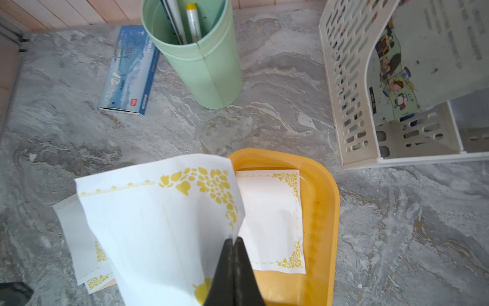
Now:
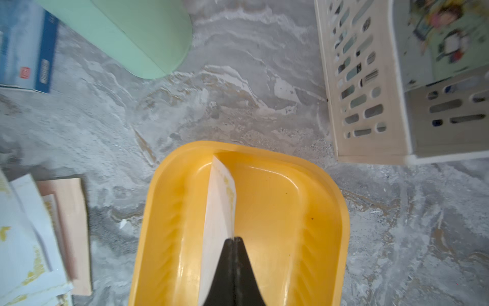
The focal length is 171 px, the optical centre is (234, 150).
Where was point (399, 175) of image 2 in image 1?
[388, 181]
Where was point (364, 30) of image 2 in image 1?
[354, 89]
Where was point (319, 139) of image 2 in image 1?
[329, 153]
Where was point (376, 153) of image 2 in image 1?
[363, 159]
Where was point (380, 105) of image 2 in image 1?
[364, 131]
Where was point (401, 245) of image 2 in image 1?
[392, 232]
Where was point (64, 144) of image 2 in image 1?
[150, 149]
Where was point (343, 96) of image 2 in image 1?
[345, 125]
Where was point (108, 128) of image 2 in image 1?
[182, 139]
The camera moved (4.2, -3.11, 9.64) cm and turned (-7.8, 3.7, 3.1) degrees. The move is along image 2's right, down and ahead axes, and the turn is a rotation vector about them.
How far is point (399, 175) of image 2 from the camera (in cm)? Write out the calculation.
Match in image 1: (388, 181)
Lens distortion: small
Without the rotation = (388, 181) rotated by (7.8, -3.7, -3.1) degrees = (368, 149)
Disparity in x = 368 - 399 = -31 px
Pixels from centre = 368 - 234 = 134 px
Depth = (focal length · move right - pixels from centre · move ahead) / disparity = (171 · 4.2 - 134 · 9.64) / (-31) = (718.2 - 1291.76) / (-31) = -573.56 / (-31) = 18.5 cm
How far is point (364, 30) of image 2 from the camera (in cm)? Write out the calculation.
Match in image 1: (354, 89)
Lens distortion: small, but non-square pixels can throw off triangulation
Depth ≈ 13.9 cm
